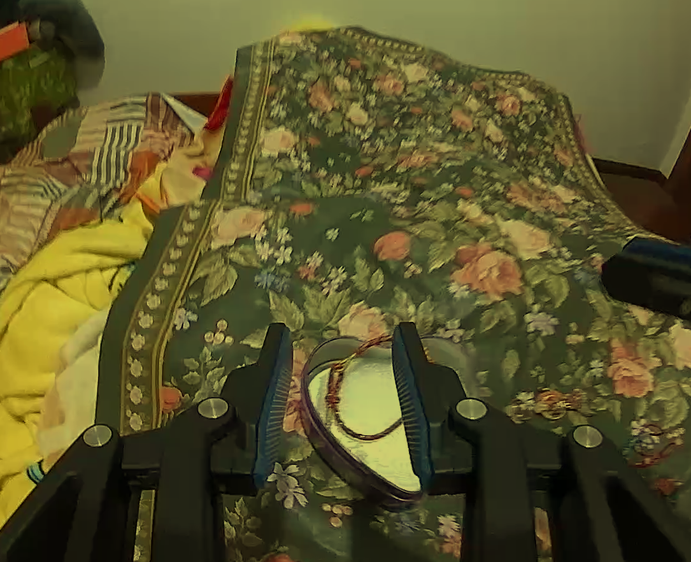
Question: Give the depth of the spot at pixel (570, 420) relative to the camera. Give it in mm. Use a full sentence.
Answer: Along the camera's viewing axis, the spot at pixel (570, 420) is 234 millimeters out.

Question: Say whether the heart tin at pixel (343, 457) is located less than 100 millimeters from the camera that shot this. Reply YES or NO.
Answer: NO

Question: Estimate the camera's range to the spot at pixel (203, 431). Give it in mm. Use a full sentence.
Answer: In this image, the depth of the spot at pixel (203, 431) is roughly 74 millimeters.

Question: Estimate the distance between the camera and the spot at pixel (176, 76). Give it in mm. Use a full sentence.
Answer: The estimated depth of the spot at pixel (176, 76) from the camera is 1304 millimeters.

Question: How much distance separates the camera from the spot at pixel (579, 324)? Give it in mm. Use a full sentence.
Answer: In this image, the depth of the spot at pixel (579, 324) is roughly 274 millimeters.

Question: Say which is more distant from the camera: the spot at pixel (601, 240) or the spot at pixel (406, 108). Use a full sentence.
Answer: Looking at the spot at pixel (601, 240) and the spot at pixel (406, 108), the one further back is the spot at pixel (406, 108).

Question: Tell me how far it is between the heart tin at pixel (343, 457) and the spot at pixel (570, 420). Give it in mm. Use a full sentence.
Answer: The real-world distance between the heart tin at pixel (343, 457) and the spot at pixel (570, 420) is approximately 169 millimeters.

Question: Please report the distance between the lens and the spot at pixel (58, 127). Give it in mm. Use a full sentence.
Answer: The picture puts the spot at pixel (58, 127) at a depth of 764 millimeters.

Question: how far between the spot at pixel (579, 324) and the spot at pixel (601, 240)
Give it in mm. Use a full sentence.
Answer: The direct distance between the spot at pixel (579, 324) and the spot at pixel (601, 240) works out to 137 millimeters.

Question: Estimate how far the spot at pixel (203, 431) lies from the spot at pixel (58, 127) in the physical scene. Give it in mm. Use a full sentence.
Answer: Measured in 3D, the distance from the spot at pixel (58, 127) to the spot at pixel (203, 431) is 1084 millimeters.

